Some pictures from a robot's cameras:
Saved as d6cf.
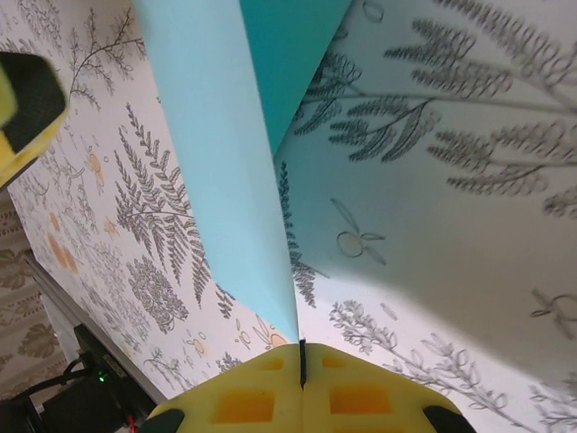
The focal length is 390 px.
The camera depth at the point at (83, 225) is 296 mm.
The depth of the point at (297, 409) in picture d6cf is 63 mm.
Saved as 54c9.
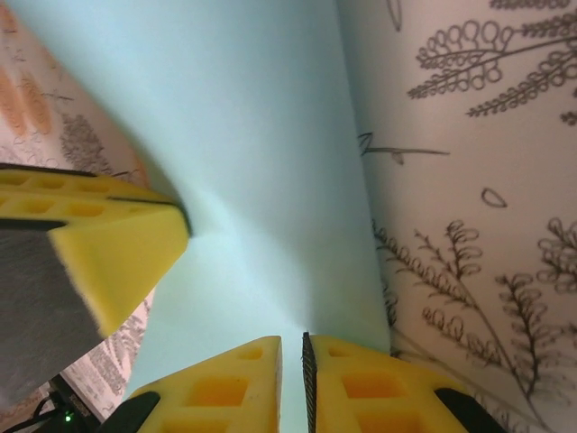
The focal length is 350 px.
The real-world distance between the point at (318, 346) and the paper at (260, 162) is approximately 45 mm.
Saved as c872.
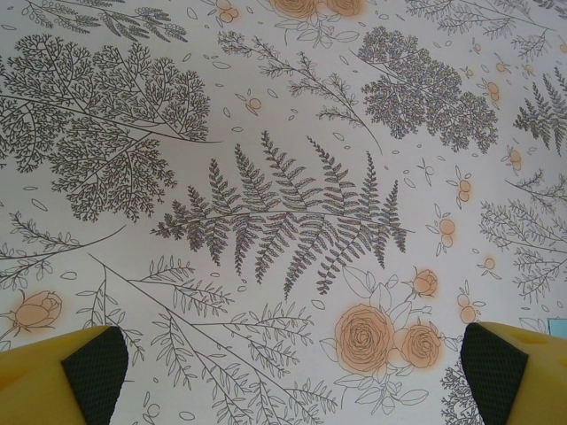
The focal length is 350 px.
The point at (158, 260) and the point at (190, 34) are 142 mm apart.
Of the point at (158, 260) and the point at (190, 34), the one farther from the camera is the point at (190, 34).
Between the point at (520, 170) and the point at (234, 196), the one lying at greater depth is the point at (520, 170).
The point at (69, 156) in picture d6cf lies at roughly 258 mm from the camera.
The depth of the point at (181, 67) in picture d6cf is 118 mm.
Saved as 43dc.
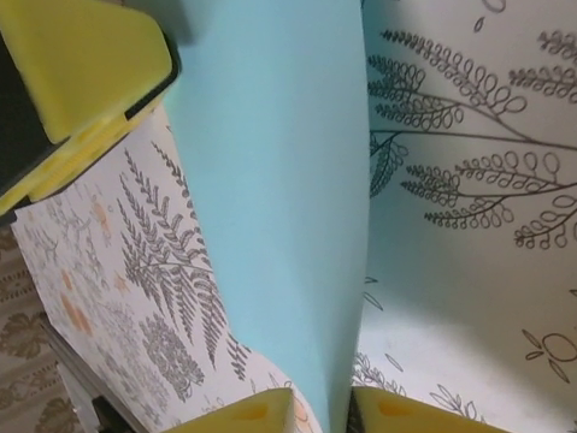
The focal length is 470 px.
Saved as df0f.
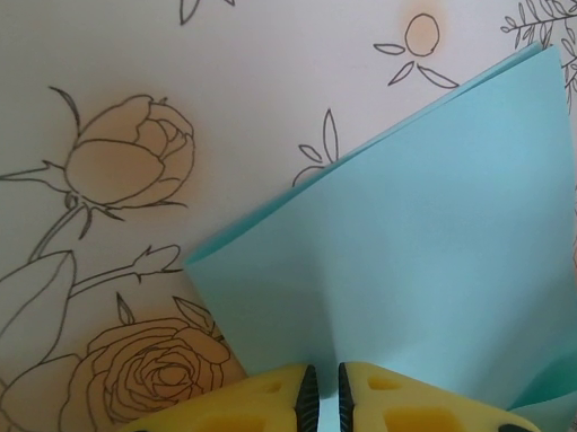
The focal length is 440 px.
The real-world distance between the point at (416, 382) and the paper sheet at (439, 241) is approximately 34 mm.
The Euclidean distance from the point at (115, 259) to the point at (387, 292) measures 56 mm.
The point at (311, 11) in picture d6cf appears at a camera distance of 84 mm.
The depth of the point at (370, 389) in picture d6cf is 70 mm.
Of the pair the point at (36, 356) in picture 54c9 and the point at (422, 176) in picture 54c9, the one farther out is the point at (36, 356) in picture 54c9.
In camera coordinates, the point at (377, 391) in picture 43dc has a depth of 84 mm.
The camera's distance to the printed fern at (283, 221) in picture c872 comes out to 209 mm.
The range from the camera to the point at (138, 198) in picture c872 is 188 mm.
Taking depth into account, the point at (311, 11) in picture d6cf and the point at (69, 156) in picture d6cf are 230 mm apart.
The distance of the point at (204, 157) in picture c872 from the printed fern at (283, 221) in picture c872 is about 61 mm.
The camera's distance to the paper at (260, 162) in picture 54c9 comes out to 84 mm.
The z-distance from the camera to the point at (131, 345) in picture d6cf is 327 mm.
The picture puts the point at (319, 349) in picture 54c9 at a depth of 80 mm.
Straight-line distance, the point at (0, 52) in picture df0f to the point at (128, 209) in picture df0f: 26 mm.
